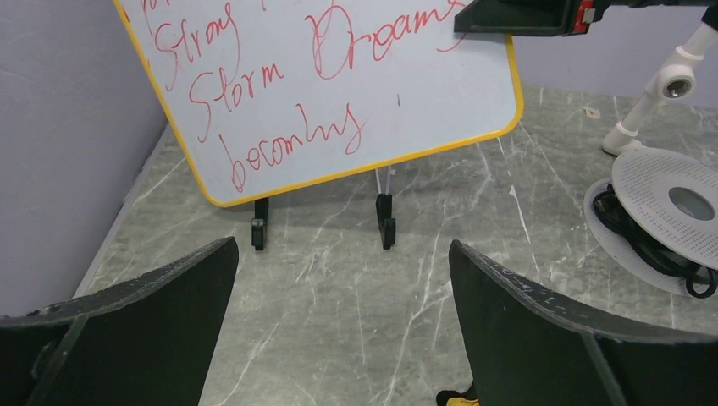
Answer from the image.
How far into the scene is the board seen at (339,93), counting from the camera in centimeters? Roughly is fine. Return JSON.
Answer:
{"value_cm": 34}
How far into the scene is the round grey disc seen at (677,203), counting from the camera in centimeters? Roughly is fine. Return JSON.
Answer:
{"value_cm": 48}
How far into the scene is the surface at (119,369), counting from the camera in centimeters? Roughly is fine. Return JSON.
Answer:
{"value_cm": 8}
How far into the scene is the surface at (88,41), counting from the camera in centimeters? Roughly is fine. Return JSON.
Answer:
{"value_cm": 40}
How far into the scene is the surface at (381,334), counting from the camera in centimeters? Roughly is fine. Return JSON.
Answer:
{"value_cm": 38}
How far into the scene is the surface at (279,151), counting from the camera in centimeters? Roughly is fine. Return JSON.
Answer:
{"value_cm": 38}
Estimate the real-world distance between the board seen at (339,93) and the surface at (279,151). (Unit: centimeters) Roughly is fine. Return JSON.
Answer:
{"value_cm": 9}
